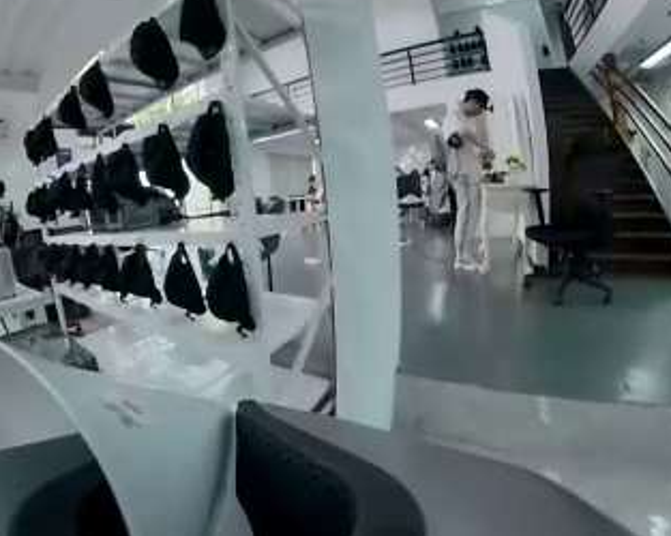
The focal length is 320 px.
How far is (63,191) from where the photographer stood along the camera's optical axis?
4.184 feet

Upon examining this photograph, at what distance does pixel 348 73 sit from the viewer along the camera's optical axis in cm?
114.2

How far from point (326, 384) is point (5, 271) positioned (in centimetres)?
175.7

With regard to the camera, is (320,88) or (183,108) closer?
(183,108)

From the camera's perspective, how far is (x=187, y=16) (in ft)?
2.327

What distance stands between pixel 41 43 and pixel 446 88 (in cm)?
642.6

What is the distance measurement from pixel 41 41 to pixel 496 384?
4017mm

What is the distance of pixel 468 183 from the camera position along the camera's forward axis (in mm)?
2969

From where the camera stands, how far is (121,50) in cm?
96.7

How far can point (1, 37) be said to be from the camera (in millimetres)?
1345

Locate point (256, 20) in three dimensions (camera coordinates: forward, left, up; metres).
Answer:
(1.092, 0.261, 1.010)

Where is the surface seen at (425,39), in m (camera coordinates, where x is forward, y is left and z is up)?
(5.870, -2.060, 4.446)

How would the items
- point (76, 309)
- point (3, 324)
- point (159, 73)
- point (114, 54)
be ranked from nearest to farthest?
point (159, 73), point (114, 54), point (3, 324), point (76, 309)

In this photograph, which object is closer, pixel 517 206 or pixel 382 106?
pixel 382 106

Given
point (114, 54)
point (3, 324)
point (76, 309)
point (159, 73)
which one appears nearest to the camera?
point (159, 73)

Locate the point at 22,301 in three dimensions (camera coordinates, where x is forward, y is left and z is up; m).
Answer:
(1.127, 1.521, -0.203)

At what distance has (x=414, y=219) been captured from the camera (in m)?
6.475

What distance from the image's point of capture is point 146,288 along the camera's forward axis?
3.620 ft

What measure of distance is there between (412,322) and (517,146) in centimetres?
226.2

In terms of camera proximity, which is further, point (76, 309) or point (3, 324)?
point (76, 309)

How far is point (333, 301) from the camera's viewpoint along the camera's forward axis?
139.2cm

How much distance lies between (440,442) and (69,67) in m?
4.010

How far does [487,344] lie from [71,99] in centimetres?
244.0
